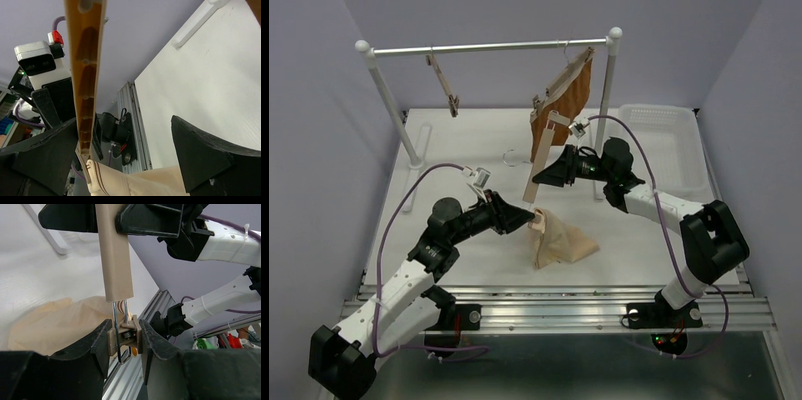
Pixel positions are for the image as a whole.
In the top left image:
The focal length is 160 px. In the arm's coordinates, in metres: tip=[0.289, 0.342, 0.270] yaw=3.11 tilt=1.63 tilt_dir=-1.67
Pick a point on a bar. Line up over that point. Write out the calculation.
Bar: pixel (85, 81)
Spot straight below the gripper: (244, 179)
Error right in the image ≈ 0.037 m, ignoring height (the point only appears left of the landing spot because of the viewpoint)
Error up in the image ≈ -0.024 m, ignoring height (the point only appears above the landing spot because of the viewpoint)
Image right, in the arm's axes = (cos(yaw), sin(yaw)) = (cos(3.11), sin(3.11)) = (-1.000, 0.032)
Image up, in the arm's axes = (-sin(yaw), cos(yaw)) = (-0.032, -1.000)
Move = error right × image right + error up × image up = 0.037 × (-1.000, 0.032) + (-0.024) × (-0.032, -1.000) = (-0.036, 0.025) m
Goal = tip + move = (0.289, 0.342) + (-0.036, 0.025) = (0.253, 0.367) m
Distance to move = √((-0.036)² + 0.025²) = 0.044 m
Already lined up (within 0.02 m)? 0.044 ≥ 0.02, so no
